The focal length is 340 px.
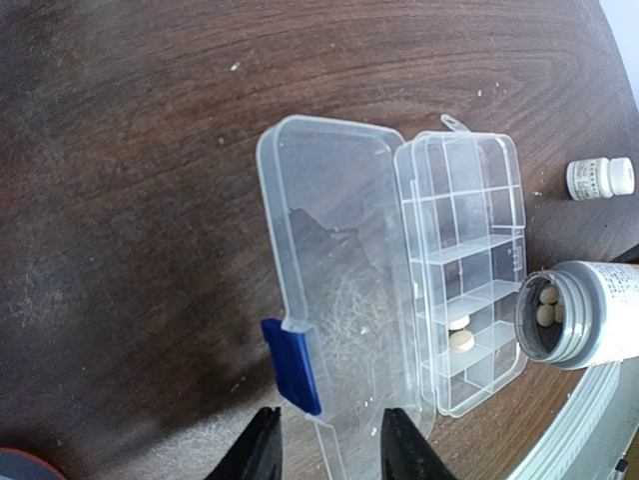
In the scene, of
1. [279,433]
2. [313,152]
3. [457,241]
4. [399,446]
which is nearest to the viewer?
[399,446]

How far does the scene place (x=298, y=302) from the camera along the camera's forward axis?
11.1cm

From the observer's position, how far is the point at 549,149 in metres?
0.193

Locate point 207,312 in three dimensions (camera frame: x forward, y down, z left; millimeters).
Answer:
(106, 21, 40)

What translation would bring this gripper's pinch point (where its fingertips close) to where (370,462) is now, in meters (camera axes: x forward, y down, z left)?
(0.046, 0.049, -0.020)

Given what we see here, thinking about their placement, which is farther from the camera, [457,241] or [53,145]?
[457,241]

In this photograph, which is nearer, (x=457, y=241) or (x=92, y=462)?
(x=92, y=462)

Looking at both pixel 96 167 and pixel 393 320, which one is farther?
pixel 393 320

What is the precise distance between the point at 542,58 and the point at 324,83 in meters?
0.200

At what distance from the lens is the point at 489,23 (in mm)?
165

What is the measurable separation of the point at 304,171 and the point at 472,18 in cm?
15.4

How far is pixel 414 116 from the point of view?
0.139 metres

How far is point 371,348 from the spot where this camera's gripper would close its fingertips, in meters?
0.044

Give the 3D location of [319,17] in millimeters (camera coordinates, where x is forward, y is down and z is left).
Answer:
(117, -97, 3)

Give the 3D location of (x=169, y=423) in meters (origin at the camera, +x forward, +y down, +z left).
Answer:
(0.101, 0.062, 0.057)

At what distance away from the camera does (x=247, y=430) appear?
77 mm

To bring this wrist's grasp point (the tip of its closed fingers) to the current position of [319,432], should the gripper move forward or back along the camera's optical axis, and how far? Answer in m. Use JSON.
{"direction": "forward", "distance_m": 0.032}

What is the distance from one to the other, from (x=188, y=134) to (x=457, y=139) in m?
0.116

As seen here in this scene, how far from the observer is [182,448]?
0.337 feet

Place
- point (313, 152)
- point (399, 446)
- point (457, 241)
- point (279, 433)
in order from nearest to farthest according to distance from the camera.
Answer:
point (399, 446), point (279, 433), point (313, 152), point (457, 241)

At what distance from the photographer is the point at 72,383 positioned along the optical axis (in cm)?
8.6

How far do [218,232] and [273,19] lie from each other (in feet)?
0.280

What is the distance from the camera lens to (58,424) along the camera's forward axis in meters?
0.082

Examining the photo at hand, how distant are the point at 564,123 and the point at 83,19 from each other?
30.1cm

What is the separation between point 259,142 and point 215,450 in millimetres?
115

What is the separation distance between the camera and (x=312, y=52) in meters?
0.117

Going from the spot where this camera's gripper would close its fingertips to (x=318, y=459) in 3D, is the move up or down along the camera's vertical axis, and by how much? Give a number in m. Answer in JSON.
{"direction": "down", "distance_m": 0.038}
